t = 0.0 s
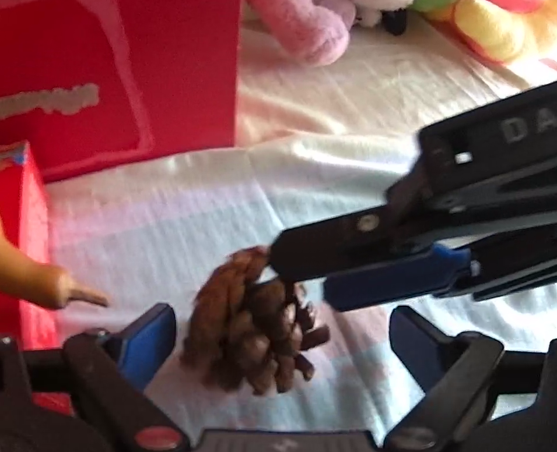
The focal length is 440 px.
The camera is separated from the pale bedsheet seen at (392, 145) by 24.6 cm.
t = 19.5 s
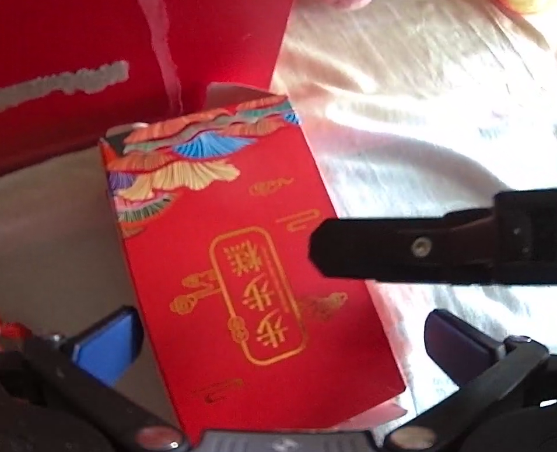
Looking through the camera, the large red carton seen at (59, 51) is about 12.8 cm away.
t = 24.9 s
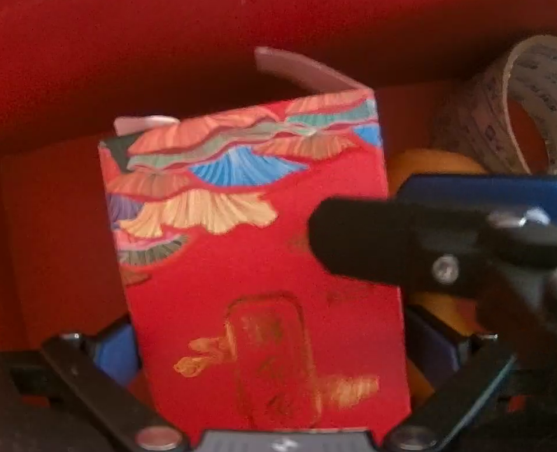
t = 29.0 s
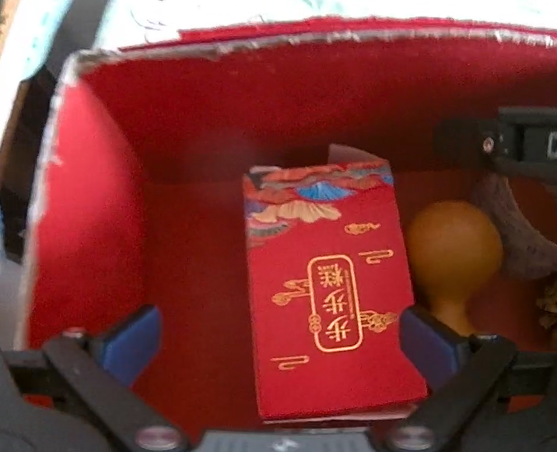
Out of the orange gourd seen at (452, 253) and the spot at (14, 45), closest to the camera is the orange gourd seen at (452, 253).
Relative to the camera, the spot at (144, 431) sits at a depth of 6.3 cm.
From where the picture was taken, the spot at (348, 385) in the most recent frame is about 22.2 cm away.
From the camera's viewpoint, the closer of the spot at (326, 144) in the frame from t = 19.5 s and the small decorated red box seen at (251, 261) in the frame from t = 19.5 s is the small decorated red box seen at (251, 261) in the frame from t = 19.5 s.
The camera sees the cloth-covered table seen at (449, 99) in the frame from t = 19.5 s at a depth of 24.9 cm.
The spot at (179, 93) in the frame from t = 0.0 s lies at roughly 19.4 cm from the camera.
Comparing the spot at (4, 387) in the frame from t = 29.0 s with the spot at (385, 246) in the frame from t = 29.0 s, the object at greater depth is the spot at (385, 246) in the frame from t = 29.0 s.
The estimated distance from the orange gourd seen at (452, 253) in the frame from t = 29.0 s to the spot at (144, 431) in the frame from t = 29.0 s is 22.2 cm.
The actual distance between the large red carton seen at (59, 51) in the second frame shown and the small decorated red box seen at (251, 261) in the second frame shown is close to 10.1 cm.
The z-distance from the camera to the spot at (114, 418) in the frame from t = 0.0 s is 6.6 cm.
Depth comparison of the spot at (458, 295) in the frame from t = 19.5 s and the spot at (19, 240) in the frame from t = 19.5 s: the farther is the spot at (458, 295) in the frame from t = 19.5 s.
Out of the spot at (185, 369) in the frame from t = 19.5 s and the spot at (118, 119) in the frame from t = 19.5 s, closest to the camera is the spot at (185, 369) in the frame from t = 19.5 s.
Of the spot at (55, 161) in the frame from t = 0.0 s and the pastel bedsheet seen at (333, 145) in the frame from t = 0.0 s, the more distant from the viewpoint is the pastel bedsheet seen at (333, 145) in the frame from t = 0.0 s.
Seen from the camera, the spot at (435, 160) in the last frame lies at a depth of 28.7 cm.
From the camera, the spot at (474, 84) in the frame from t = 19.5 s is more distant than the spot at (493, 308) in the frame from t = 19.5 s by 5.0 cm.
